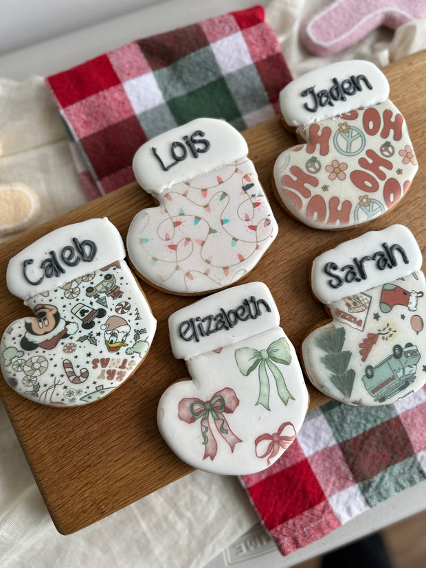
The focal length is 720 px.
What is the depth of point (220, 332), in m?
0.365
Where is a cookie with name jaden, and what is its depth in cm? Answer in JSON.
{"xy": [343, 147], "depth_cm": 38.1}
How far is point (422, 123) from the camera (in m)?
0.400
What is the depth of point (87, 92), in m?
0.453
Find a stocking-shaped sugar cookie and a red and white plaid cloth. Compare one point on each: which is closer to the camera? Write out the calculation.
Stocking-shaped sugar cookie: pixel (233, 384), depth ~ 36.3 cm
Red and white plaid cloth: pixel (168, 91), depth ~ 46.6 cm
Depths: 36.3 < 46.6
Answer: stocking-shaped sugar cookie
